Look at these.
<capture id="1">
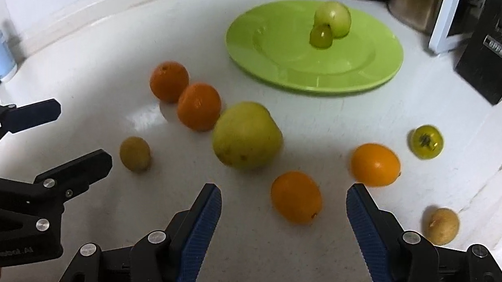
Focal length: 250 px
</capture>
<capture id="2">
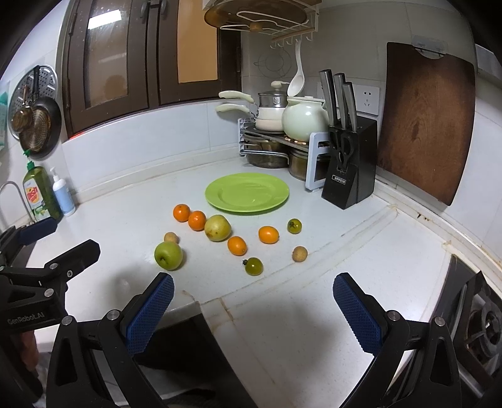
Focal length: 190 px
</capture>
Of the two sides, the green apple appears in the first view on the right.
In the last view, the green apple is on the left.
